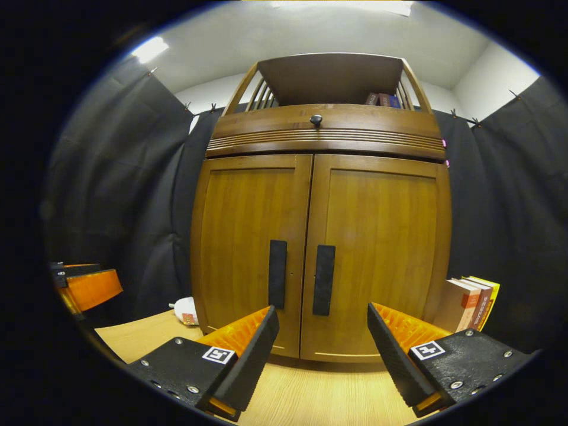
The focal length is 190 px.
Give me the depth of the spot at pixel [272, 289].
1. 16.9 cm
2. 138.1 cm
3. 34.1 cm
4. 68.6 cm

3. 34.1 cm

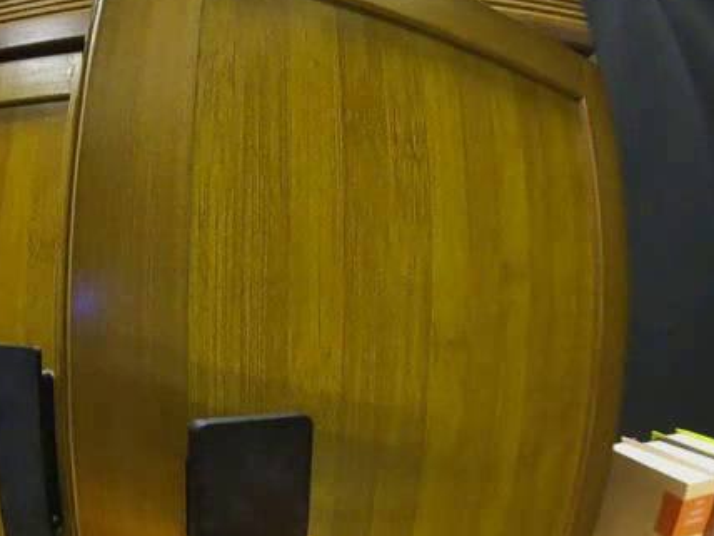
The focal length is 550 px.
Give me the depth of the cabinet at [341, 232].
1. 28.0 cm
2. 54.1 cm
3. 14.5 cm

3. 14.5 cm

